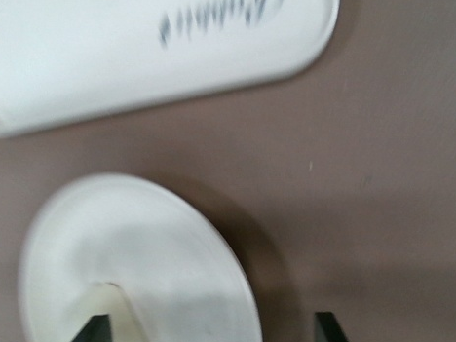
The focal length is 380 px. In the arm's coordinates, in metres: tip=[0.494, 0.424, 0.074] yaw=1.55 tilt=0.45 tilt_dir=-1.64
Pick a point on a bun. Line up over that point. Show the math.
Bun: at (124, 324)
Going straight down, the gripper lands at: (272, 271)
Gap right in the image ≈ -0.101 m
Gap up in the image ≈ -0.045 m
Image right, in the arm's axes = (cos(yaw), sin(yaw)) = (cos(1.55), sin(1.55)) = (0.021, 1.000)
Image up, in the arm's axes = (-sin(yaw), cos(yaw)) = (-1.000, 0.021)
Move = gap right · image right + gap up · image up = -0.101 · (0.021, 1.000) + (-0.045) · (-1.000, 0.021) = (0.043, -0.102) m
Target = tip + move = (0.494, 0.424) + (0.043, -0.102) = (0.537, 0.322) m
Length of the move = √(0.043² + (-0.102)²) = 0.111 m
Lined up to begin with (within 0.02 m)? 0.111 ≥ 0.02, so no
